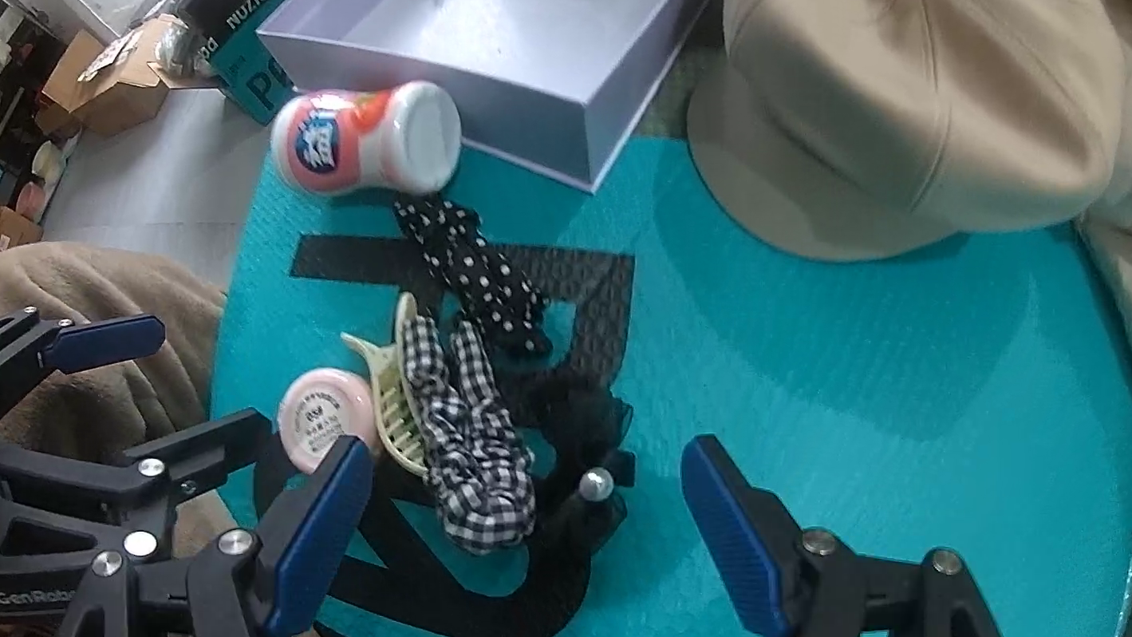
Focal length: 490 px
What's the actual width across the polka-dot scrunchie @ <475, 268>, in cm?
I'd put it at 2.6 centimetres.
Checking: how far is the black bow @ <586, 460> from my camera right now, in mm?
Around 169 millimetres.
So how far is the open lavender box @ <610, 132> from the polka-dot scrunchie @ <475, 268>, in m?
Estimated: 0.082 metres.
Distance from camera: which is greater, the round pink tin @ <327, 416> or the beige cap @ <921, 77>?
That would be the round pink tin.
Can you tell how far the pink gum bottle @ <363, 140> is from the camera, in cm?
It's 19.0 centimetres away.
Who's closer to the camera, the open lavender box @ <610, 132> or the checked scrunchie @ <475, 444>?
The checked scrunchie, by the look of it.
